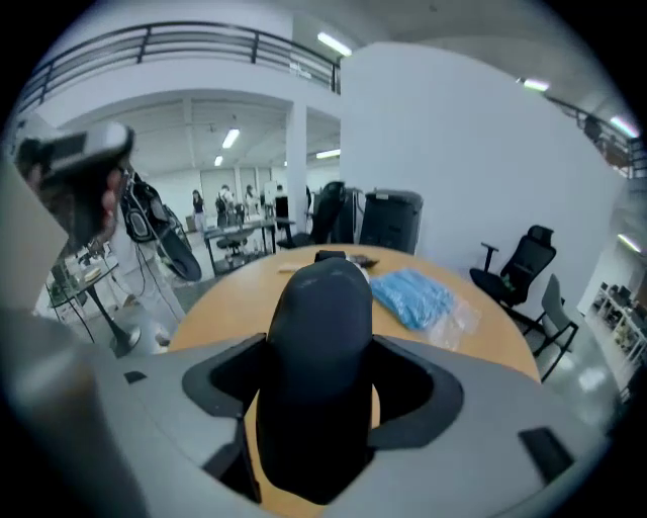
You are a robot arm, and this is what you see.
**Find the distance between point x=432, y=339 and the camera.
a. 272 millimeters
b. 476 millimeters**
a. 272 millimeters

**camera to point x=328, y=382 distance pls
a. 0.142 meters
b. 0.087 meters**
b. 0.087 meters

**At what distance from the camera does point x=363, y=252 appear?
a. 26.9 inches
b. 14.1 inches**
a. 26.9 inches

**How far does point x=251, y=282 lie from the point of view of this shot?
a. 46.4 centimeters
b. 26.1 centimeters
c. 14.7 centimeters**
a. 46.4 centimeters

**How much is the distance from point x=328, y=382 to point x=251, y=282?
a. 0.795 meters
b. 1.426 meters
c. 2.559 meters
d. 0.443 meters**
d. 0.443 meters

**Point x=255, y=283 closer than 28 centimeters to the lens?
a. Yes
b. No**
b. No

